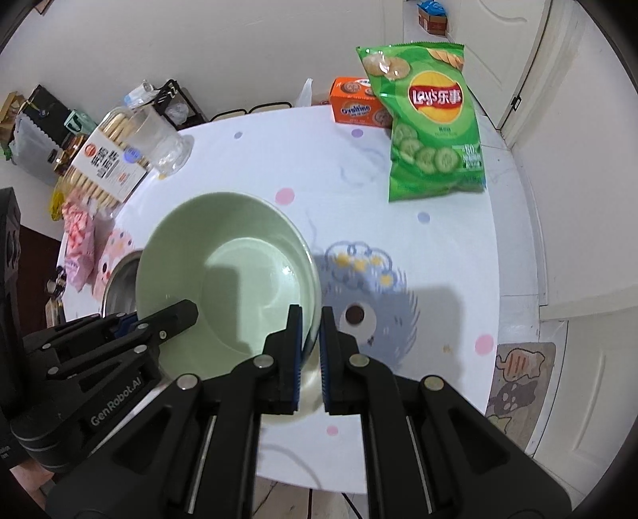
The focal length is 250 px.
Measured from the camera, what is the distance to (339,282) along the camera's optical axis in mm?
263

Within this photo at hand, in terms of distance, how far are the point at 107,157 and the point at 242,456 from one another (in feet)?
1.628

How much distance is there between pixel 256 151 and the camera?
1.109ft

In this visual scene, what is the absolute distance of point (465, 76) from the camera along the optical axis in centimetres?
104.4

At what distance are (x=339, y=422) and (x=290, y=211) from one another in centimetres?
25.6

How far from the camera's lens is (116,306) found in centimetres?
28.2

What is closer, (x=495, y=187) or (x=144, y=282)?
(x=144, y=282)

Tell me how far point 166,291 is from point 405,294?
0.730 feet

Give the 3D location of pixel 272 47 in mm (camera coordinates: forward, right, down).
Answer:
(666, -133, -750)

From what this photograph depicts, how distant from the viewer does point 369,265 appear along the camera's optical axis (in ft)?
0.854

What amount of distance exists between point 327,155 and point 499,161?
1.207 m

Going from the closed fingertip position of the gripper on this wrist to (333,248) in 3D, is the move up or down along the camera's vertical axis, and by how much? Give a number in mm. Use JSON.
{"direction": "up", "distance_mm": 39}

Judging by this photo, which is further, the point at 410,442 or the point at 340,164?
the point at 340,164

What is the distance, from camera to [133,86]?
748mm

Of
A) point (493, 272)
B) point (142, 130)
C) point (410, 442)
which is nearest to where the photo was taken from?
point (410, 442)

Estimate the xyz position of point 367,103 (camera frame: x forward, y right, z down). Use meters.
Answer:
(0.266, 0.074, -0.188)

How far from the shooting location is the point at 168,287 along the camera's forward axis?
0.481 feet

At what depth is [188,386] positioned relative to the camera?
0.061m

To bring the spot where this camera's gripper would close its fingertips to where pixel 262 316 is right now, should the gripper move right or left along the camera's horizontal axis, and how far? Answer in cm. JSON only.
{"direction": "left", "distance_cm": 3.2}

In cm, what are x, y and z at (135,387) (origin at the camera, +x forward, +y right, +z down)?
(7.3, -7.4, 5.8)

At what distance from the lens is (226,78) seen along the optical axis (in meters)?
0.811

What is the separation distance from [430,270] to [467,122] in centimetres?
17.0

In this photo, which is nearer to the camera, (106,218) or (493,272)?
(493,272)

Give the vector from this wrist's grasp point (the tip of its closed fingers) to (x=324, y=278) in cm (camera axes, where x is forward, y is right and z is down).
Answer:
(13.8, 1.7, -0.7)

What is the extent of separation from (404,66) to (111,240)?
0.552 m

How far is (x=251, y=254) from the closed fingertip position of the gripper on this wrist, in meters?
0.064

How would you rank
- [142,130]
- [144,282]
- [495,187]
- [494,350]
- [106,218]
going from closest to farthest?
[144,282] < [494,350] < [142,130] < [106,218] < [495,187]
